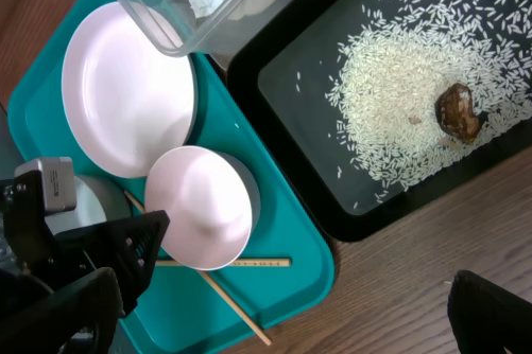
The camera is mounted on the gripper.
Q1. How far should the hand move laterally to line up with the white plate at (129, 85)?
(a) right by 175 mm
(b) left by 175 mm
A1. b

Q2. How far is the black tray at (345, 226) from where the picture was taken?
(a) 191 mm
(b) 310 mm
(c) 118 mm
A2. b

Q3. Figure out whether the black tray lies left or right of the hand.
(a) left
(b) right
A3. b

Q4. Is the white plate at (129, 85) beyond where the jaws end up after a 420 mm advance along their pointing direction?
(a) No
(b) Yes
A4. a

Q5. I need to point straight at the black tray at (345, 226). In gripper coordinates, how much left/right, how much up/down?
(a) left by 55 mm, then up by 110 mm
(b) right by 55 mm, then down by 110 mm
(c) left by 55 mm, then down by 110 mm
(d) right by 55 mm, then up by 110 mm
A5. b

